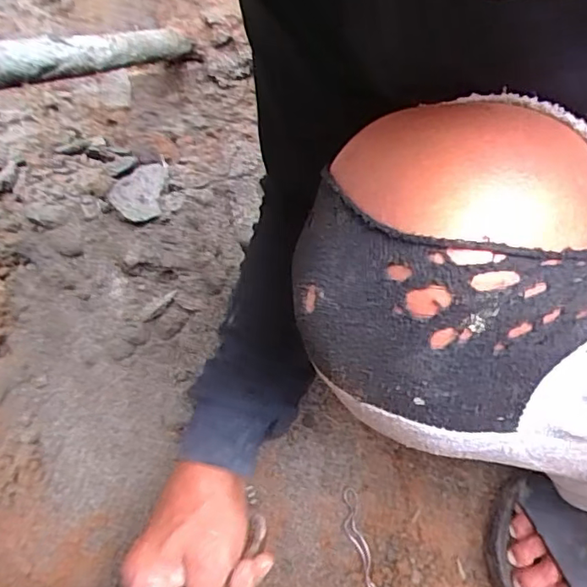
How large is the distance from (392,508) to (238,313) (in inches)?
8.75

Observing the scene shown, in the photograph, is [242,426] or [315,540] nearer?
[242,426]

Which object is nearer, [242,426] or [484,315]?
[484,315]

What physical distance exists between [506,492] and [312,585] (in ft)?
0.595

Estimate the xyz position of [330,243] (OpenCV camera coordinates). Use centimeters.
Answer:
(1.2, -1.6, 18.7)

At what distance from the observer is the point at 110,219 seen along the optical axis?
0.563 m

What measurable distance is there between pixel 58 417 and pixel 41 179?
0.238 metres

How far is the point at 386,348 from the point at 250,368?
0.245m

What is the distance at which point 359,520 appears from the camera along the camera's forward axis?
48.8cm

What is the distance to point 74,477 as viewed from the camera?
0.509 m

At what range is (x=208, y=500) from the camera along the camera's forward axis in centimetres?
36.8

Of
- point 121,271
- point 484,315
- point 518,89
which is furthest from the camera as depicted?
point 121,271

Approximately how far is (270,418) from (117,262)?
0.808ft

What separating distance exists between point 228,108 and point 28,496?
1.427ft

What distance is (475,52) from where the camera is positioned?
20.5cm

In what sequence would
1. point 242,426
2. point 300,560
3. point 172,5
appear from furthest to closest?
1. point 172,5
2. point 300,560
3. point 242,426

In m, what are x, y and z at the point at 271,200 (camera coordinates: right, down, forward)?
(-0.016, -0.070, 0.431)

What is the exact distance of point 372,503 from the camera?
49.4 centimetres

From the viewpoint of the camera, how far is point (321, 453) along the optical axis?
509 millimetres

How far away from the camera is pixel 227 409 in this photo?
39.6cm

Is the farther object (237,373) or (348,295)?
(237,373)

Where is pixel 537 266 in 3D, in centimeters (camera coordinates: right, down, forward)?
(6.6, -0.7, 15.6)

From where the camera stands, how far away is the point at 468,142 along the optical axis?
167 mm
